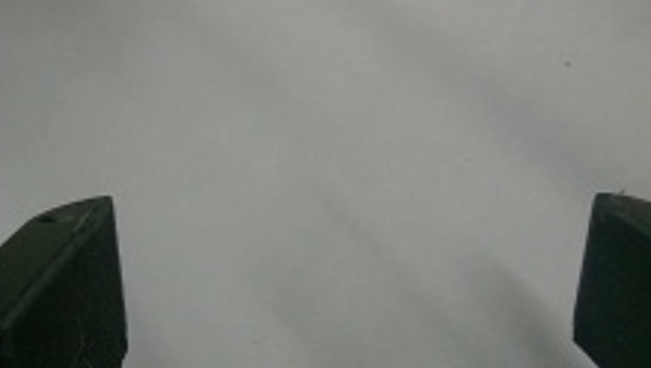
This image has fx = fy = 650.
closer one (the point at (x=117, y=31), the point at (x=462, y=173)) = the point at (x=462, y=173)
Euclidean the point at (x=117, y=31)–the point at (x=114, y=277) = 0.118 metres
real distance the point at (x=322, y=54) to the point at (x=488, y=31) = 0.041 metres
depth reading for the point at (x=488, y=31) = 0.160 metres
estimated depth of the point at (x=114, y=277) = 0.094 metres
the point at (x=322, y=54) behind the point at (x=286, y=351) (depth) = 0.037 metres
viewer distance to the point at (x=162, y=327) = 0.142 metres
